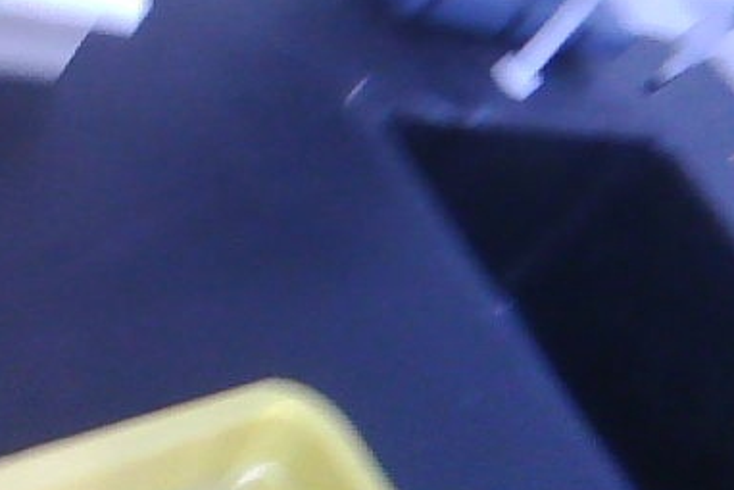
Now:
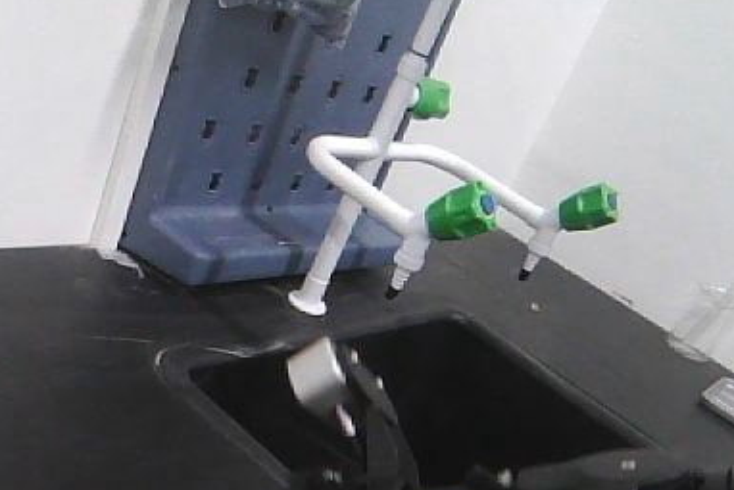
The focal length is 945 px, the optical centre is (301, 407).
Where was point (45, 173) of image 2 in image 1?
out of view
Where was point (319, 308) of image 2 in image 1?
[526, 88]
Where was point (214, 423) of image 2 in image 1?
[405, 189]
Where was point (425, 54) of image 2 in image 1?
out of view
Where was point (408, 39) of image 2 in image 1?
out of view
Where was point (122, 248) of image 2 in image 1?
out of view
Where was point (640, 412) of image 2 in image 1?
out of view
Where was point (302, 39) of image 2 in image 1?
out of view
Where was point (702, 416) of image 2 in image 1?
out of view
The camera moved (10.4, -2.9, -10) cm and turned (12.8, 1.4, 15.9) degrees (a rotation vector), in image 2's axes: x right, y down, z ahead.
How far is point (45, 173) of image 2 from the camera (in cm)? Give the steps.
In image 1: out of view, so can't triangulate
Estimated depth ≈ 87.5 cm
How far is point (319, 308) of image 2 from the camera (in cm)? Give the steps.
In image 1: (526, 88)
Lens distortion: small
Without the rotation = (526, 88) rotated by (-12.8, -1.4, -15.9) degrees = (428, 266)
Shift in x = 428 − 319 = 109 px
Pixels from centre = 428 − 301 = 127 px
Depth = (focal length × move right − pixels from centre × move ahead) ÷ shift = (945 × 10.4 − 127 × (-10)) ÷ 109 = (9828 − (-1270)) ÷ 109 = 11098 ÷ 109 = 101.8 cm
